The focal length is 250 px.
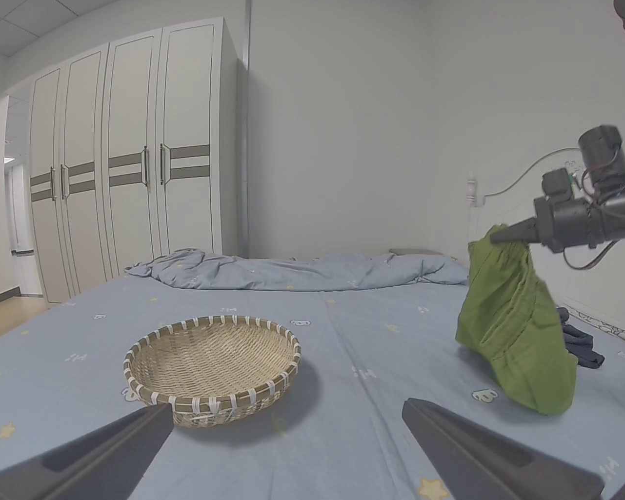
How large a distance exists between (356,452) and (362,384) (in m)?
0.15

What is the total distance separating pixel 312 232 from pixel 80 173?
5.517 ft

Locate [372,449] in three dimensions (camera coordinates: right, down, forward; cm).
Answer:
(8.3, 25.1, 26.1)

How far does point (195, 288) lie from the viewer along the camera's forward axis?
0.88 metres

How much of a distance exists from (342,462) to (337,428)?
0.191 ft

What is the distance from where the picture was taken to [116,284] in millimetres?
903

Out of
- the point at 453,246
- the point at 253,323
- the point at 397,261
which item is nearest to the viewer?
the point at 253,323

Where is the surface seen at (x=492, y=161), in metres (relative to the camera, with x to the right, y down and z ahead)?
(1.037, -0.529, 1.284)

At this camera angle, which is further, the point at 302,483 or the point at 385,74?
the point at 385,74

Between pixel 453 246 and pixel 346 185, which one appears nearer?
pixel 453 246

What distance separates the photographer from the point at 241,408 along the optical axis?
25.2cm

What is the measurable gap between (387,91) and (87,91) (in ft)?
6.96

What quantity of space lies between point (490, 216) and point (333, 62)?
1557mm

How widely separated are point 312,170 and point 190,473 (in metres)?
1.89

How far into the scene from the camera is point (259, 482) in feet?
0.67

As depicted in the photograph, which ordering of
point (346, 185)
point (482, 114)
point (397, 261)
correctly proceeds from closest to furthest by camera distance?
point (397, 261)
point (482, 114)
point (346, 185)

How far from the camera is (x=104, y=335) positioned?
48.3 cm

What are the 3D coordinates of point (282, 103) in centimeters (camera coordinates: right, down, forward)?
(-20.2, -110.1, 177.6)

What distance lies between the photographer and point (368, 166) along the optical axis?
6.288ft

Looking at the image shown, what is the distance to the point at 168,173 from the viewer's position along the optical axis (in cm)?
129.9

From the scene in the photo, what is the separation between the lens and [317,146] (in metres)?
1.86

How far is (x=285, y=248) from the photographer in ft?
6.39

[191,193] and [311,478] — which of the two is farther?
[191,193]
